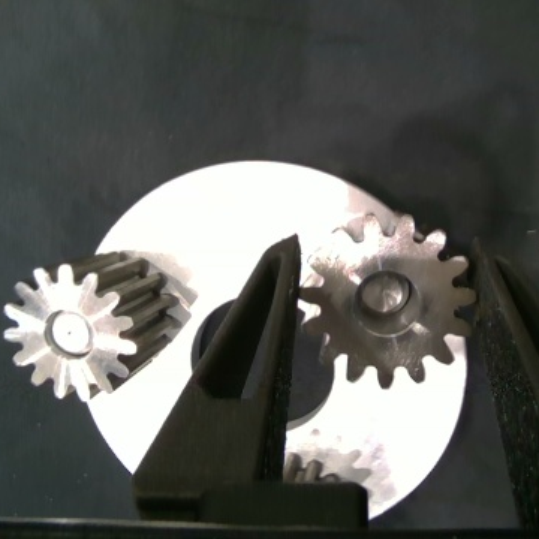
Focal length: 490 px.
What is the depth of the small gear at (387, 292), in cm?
11.5
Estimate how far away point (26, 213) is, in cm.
17.4
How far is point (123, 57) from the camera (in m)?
0.160
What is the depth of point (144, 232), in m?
0.158
